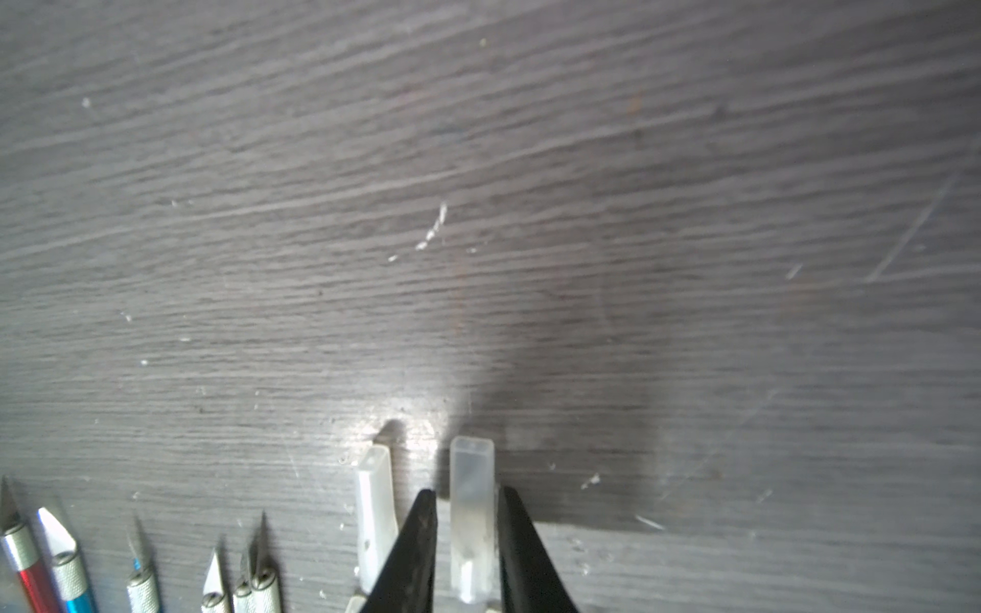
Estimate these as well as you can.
[request] How far from the camera would you say the translucent plastic cap near (471, 466) is? Give it in mm. Leave out the unit.
[reply] 94
[request] need the TCP aimed at the translucent plastic cap near (471, 466), camera frame up or down?
[reply] up
